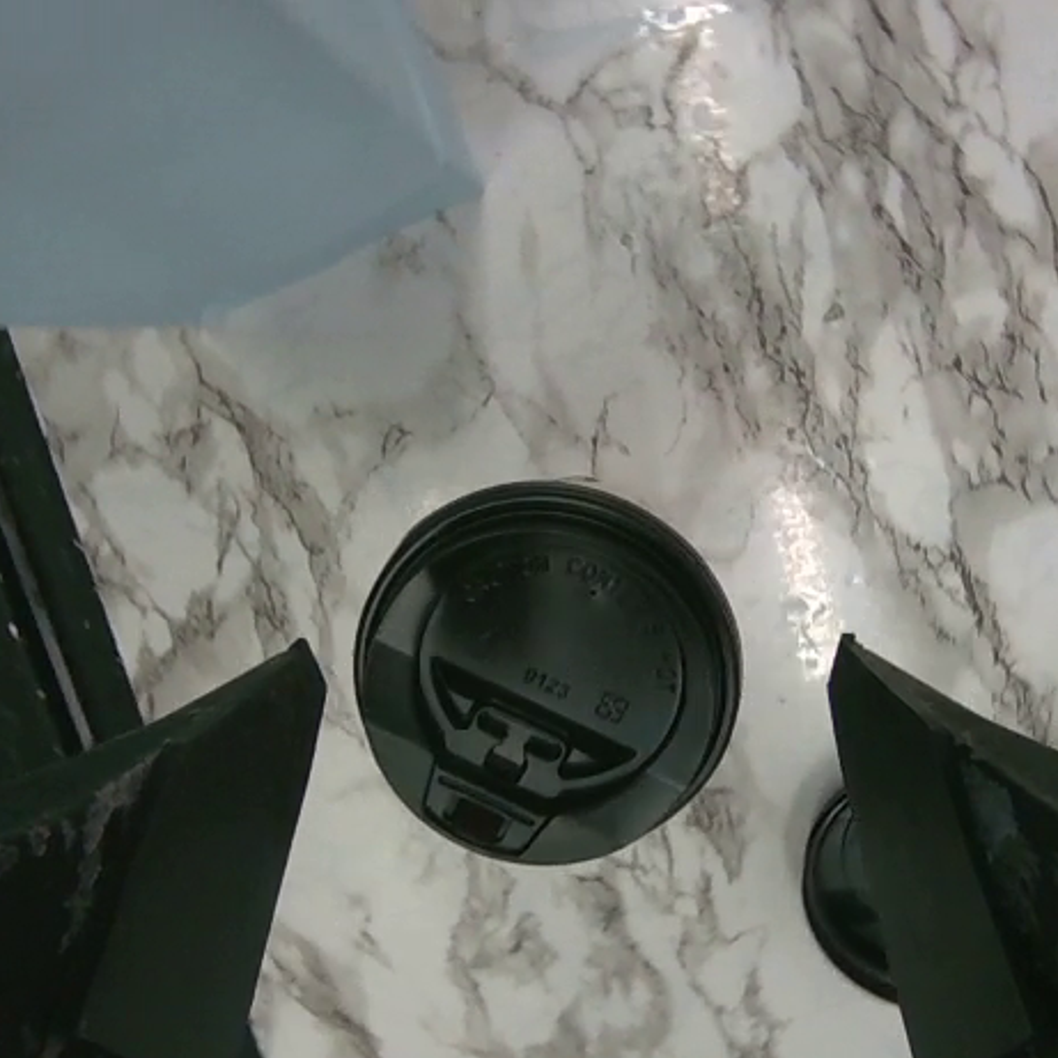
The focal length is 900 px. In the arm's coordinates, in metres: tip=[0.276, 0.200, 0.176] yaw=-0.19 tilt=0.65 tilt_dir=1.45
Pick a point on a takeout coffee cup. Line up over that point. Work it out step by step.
Takeout coffee cup: pixel (549, 671)
Going straight down, the gripper lands at: (592, 596)
Error right in the picture ≈ -0.009 m
Error up in the picture ≈ -0.017 m
Picture right, in the arm's axes = (cos(yaw), sin(yaw)) = (cos(-0.19), sin(-0.19)) = (0.982, -0.189)
Picture up, in the arm's axes = (-sin(yaw), cos(yaw)) = (0.189, 0.982)
Move = error right * picture right + error up * picture up = -0.009 * (0.982, -0.189) + (-0.017) * (0.189, 0.982) = (-0.012, -0.015) m
Goal = tip + move = (0.276, 0.200) + (-0.012, -0.015) = (0.264, 0.185) m
Distance to move = sqrt((-0.012)^2 + (-0.015)^2) = 0.019 m
Lined up before the move (within 0.02 m)? 0.019 < 0.02, so yes
